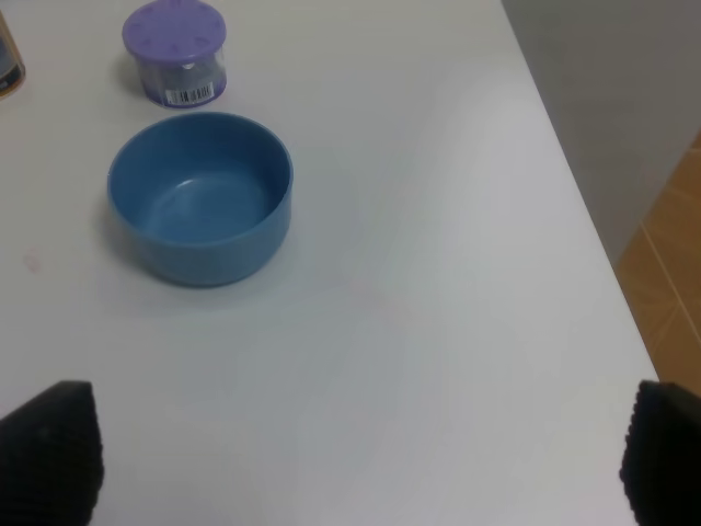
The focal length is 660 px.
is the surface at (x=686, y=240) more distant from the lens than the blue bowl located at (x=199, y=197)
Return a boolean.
true

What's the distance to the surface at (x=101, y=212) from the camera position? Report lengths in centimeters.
47.3 cm

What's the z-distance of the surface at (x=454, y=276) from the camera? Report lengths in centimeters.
44.8 cm

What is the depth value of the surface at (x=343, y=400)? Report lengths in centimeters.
39.1 cm

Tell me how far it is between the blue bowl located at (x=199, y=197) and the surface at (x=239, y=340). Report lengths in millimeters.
120 mm

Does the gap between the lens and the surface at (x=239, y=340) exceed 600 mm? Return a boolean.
false

